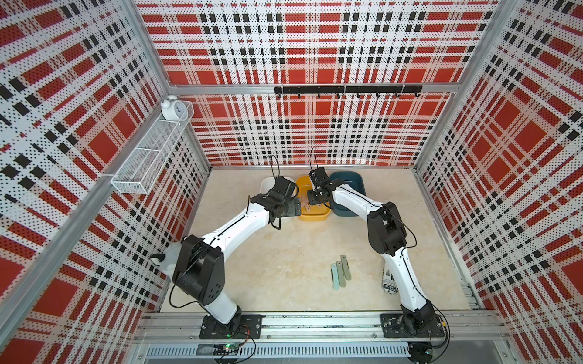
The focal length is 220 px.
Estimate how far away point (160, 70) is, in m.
0.842
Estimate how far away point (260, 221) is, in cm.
58.5
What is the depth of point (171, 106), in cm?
80.9
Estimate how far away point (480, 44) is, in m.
0.804
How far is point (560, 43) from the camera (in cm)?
58.2
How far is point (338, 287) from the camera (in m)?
0.832
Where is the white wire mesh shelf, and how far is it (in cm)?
(141, 166), 71.8 cm
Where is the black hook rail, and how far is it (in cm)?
(338, 89), 90.6 cm
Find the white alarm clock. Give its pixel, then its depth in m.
(172, 109), 0.810 m
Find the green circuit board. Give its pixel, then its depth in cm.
(232, 348), 70.1 cm
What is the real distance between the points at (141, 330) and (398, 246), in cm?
89.1
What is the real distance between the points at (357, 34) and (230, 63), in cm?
47.8
